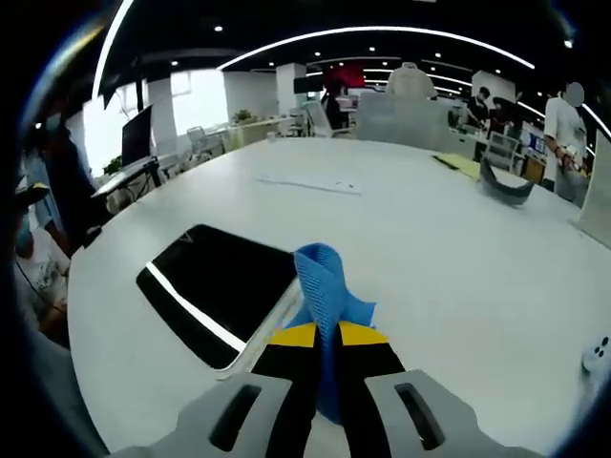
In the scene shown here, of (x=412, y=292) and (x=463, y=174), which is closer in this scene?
(x=412, y=292)

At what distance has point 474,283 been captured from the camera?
0.183m

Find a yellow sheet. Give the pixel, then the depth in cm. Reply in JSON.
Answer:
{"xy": [458, 164], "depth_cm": 56.5}

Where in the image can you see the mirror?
(218, 283)

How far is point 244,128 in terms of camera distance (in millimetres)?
3203

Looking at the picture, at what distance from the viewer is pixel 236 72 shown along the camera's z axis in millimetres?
4000

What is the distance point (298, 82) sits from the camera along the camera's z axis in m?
3.097

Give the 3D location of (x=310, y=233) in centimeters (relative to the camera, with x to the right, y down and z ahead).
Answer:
(-1.0, -0.2, 28.6)

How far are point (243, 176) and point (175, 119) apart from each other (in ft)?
15.775

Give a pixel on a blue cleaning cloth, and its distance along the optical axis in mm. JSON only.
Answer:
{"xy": [326, 291], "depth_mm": 119}

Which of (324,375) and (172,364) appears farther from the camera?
(172,364)

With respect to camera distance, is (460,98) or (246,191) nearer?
(246,191)

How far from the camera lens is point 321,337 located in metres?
0.097

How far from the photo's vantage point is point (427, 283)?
0.643ft

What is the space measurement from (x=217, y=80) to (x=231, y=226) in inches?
230.23

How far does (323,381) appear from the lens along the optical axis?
3.20 inches

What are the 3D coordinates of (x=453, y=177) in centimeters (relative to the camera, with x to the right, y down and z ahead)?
(38.9, -16.1, 46.7)

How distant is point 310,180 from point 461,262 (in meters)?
0.351

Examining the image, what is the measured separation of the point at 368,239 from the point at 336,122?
194.3cm

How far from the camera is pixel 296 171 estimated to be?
520 millimetres
